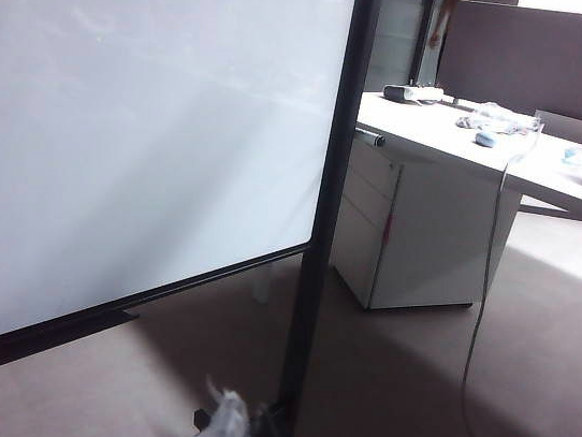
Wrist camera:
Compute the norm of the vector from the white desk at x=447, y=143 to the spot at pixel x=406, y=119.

0.8 ft

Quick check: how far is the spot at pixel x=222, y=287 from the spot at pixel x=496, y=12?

4.5 ft

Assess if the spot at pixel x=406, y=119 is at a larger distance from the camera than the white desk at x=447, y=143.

Yes

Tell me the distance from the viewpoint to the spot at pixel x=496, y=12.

5.3 ft

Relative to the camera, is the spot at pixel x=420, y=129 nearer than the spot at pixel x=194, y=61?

No

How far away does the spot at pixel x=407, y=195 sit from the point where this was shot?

5.6 ft

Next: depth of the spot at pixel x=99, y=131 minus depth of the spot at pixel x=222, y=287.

-4.7 ft

